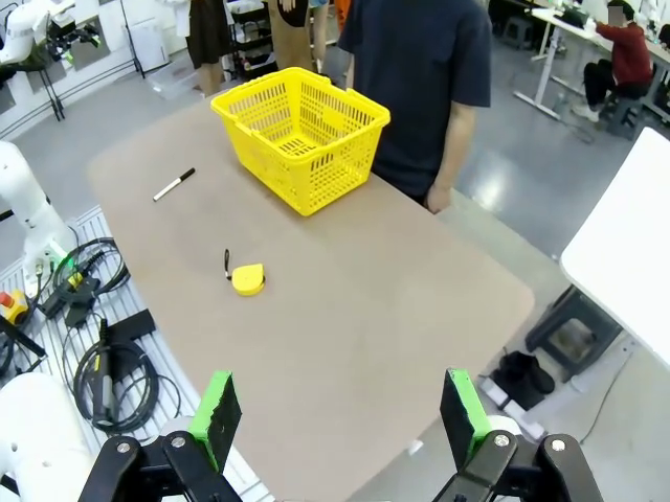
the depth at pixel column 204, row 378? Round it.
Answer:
0.6 m.
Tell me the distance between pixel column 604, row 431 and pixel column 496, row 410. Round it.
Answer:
0.6 m.
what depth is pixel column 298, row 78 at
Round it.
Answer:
0.9 m.
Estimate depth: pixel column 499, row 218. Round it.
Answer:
2.1 m.
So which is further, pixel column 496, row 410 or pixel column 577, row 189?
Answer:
Pixel column 577, row 189.
